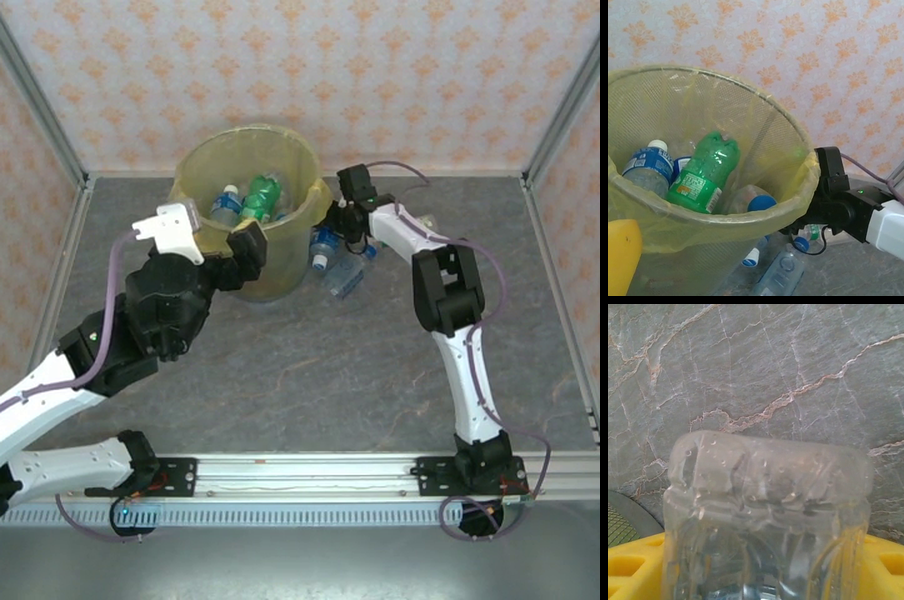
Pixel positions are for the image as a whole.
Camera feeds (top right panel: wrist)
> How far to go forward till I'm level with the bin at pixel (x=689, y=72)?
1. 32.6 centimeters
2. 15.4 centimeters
1
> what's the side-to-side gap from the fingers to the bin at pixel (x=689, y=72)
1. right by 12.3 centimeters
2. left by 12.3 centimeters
2
